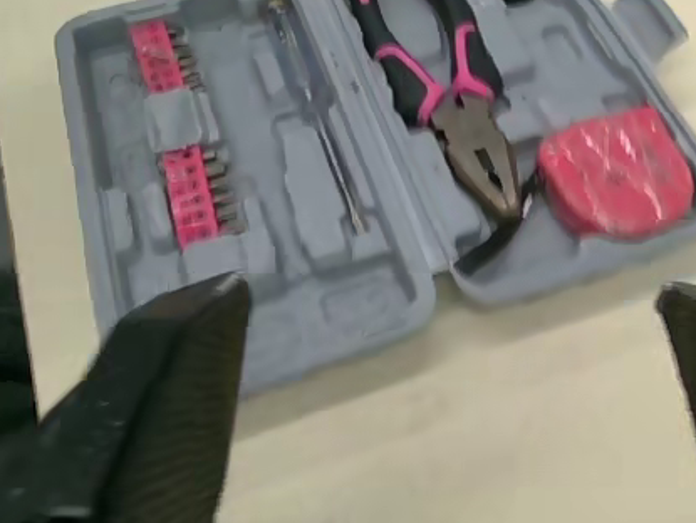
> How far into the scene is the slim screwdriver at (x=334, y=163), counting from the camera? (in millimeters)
274
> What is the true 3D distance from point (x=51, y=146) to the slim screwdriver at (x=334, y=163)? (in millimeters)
134
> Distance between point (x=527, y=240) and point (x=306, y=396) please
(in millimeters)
105
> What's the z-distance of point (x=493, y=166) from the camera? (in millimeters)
266
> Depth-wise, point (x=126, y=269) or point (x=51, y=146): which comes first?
point (x=126, y=269)
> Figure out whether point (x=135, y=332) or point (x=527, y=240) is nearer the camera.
point (x=135, y=332)
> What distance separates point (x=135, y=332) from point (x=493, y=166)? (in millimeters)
213
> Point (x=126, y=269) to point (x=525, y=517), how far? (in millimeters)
176
